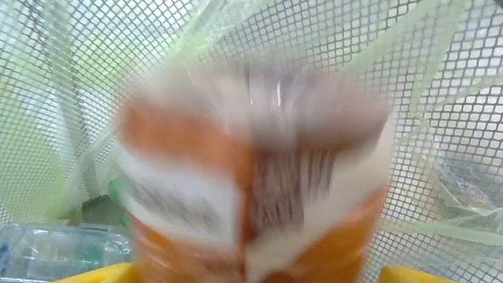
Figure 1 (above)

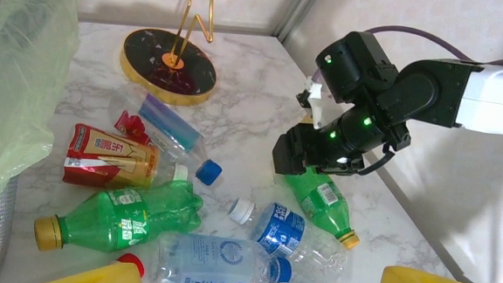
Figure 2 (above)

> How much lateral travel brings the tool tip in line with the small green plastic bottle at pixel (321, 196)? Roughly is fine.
right 9 cm
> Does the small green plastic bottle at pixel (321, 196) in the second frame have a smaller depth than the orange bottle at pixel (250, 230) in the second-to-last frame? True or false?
false
